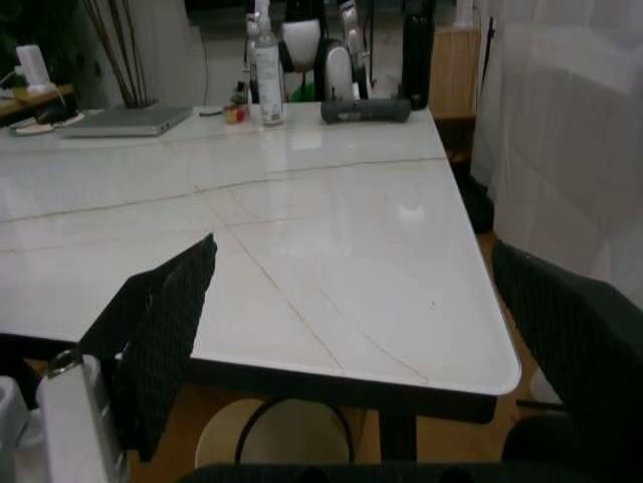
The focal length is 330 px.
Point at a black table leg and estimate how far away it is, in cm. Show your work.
Position in the image: (398, 435)
Endpoints: (380, 436), (416, 436)
Size in the image = 416 − 380 = 36 px
True size ≈ 4.4 cm
Depth = focal length × true size / size in the image = 330 × 4.4 / 36 = 40.3 cm
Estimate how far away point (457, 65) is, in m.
2.07
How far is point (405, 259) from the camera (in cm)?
38.5
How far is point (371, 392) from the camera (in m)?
0.28
